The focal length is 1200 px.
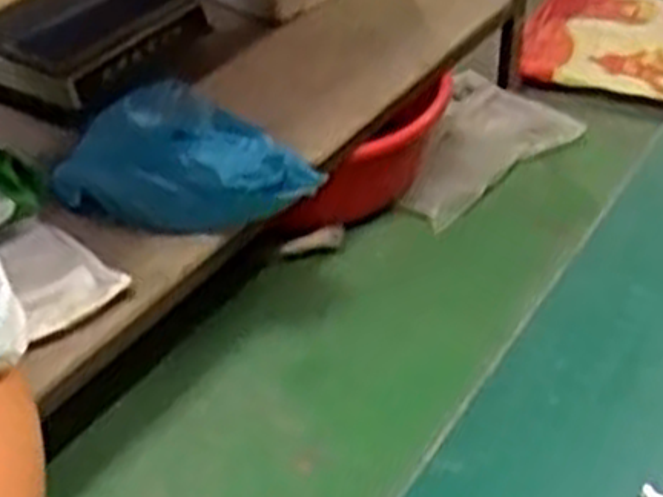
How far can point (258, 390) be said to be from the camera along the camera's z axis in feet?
4.675

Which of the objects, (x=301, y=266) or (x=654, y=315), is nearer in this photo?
(x=654, y=315)

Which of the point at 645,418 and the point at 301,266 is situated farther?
the point at 301,266

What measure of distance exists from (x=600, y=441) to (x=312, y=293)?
3.928 ft

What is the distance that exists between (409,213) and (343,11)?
0.316 metres

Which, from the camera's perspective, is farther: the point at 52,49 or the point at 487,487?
the point at 52,49

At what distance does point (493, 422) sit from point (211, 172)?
3.022 feet

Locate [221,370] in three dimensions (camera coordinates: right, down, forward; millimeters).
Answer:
(-131, 146, 1448)

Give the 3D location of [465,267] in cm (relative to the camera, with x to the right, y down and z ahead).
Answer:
(18.4, 2.6, 163.3)

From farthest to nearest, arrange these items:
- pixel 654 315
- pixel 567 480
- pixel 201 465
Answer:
1. pixel 201 465
2. pixel 654 315
3. pixel 567 480

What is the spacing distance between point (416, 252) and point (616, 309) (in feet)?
3.941

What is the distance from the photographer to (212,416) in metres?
1.392

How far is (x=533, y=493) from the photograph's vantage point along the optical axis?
0.387 m

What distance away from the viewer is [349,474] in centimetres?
133.5

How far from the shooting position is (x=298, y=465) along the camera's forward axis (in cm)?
134.2

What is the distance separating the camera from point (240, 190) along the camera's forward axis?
1.304 meters

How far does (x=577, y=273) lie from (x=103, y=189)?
3.245 feet

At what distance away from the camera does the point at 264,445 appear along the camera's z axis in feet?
4.475

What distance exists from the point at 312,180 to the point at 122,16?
427 mm

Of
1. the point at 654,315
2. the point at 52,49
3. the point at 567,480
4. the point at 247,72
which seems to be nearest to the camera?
the point at 567,480

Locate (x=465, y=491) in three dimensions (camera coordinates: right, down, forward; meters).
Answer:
(0.044, 0.079, 0.388)

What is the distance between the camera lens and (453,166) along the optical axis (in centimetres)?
175.2

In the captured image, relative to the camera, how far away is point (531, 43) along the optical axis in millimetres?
2018
